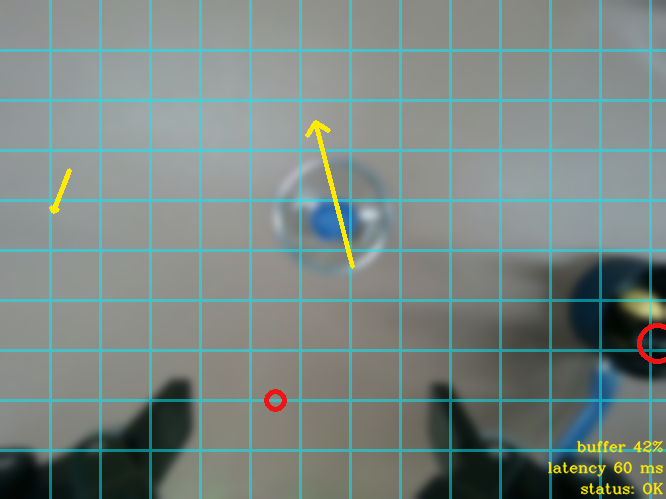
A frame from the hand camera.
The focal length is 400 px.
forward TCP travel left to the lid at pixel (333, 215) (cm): 39.4
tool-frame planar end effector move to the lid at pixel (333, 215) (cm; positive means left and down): -0.6, -8.0
